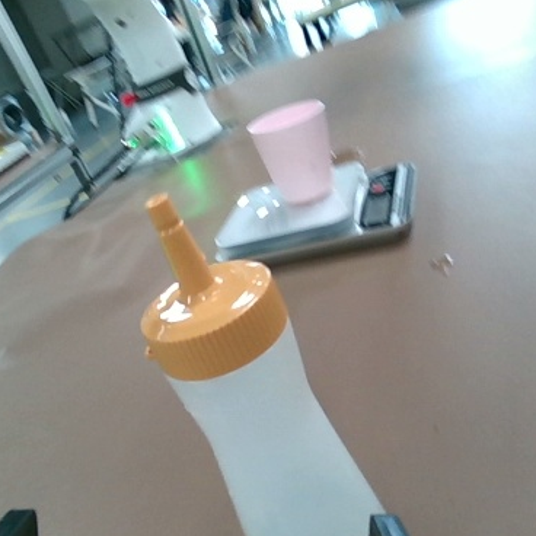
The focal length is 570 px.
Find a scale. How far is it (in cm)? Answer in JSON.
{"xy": [366, 211], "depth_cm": 54.7}
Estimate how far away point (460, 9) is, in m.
1.336
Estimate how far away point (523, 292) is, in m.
0.395
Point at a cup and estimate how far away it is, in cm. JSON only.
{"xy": [289, 134], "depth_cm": 52.7}
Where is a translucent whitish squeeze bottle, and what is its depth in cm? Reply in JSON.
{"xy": [217, 331], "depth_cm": 18.7}
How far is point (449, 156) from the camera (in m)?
0.641
